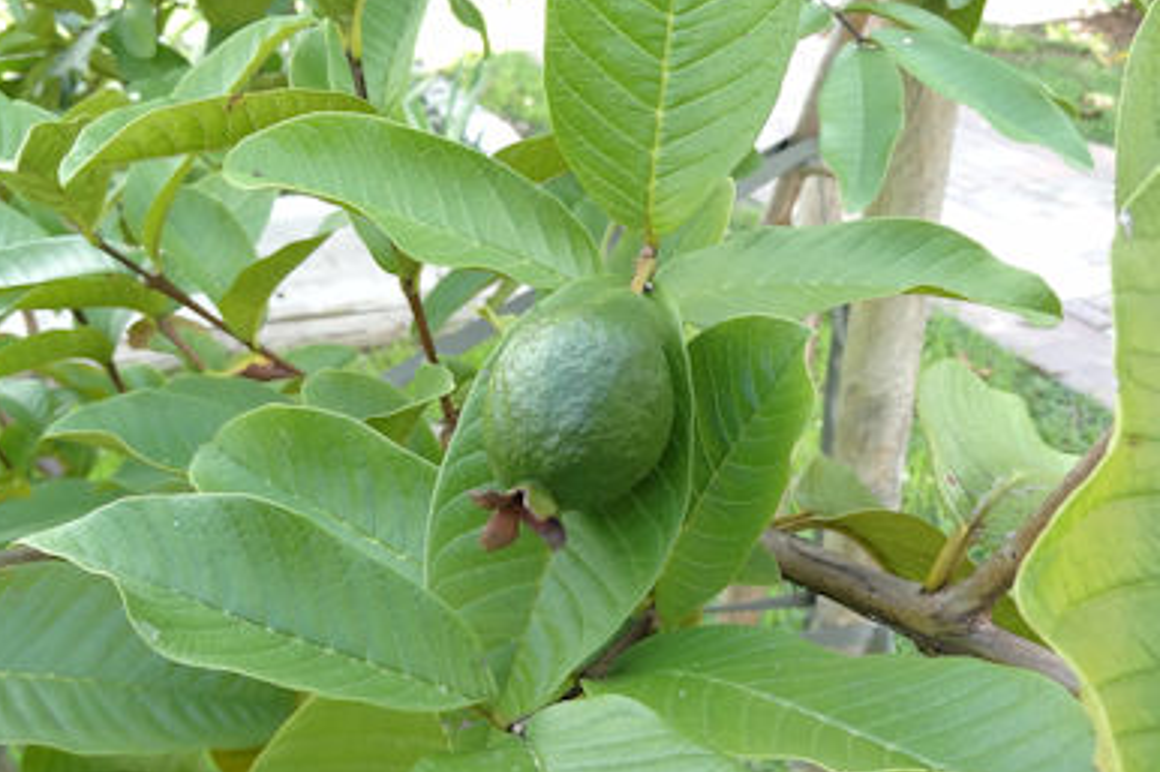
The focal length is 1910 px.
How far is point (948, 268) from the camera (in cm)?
44.3
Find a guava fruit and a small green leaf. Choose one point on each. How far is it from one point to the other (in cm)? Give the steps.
Guava fruit: at (578, 404), depth ≈ 40.8 cm
Small green leaf: at (870, 710), depth ≈ 38.1 cm
Gap across the image ≈ 8.2 cm
Depth gap = 40.8 - 38.1 = 2.7 cm
Distance = √(gap across the image² + depth gap²) = √(8.2² + 2.7²) = 8.6 cm
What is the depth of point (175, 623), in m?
0.403
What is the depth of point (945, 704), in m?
0.381
